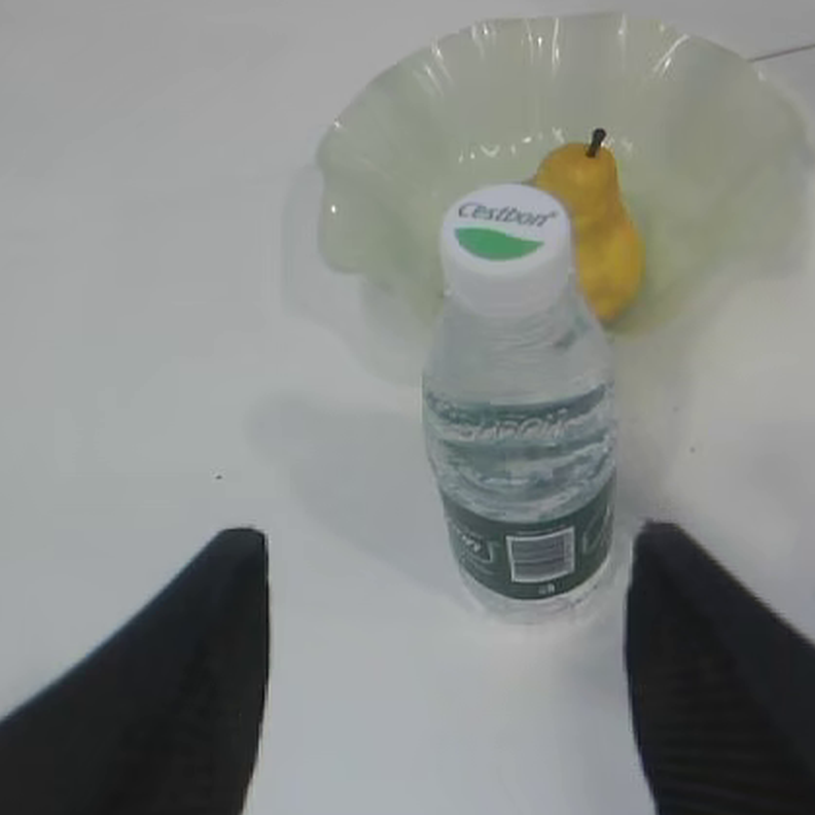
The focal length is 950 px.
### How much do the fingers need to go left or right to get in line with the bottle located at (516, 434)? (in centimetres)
Measured left/right from the fingertips, the bottle located at (516, 434) sits 2.1 centimetres to the right.

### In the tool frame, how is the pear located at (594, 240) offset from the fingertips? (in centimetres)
The fingertips will meet the pear located at (594, 240) after a gripper-frame move of 6.3 centimetres to the right, 2.8 centimetres down and 27.6 centimetres forward.

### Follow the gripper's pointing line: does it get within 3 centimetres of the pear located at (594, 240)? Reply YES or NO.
NO

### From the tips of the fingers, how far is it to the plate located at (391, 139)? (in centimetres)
The distance from the fingertips to the plate located at (391, 139) is 37.7 centimetres.

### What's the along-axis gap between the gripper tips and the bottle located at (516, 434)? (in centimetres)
Looking down the gripper's axis, the fingertips are behind the bottle located at (516, 434) by 13.2 centimetres.

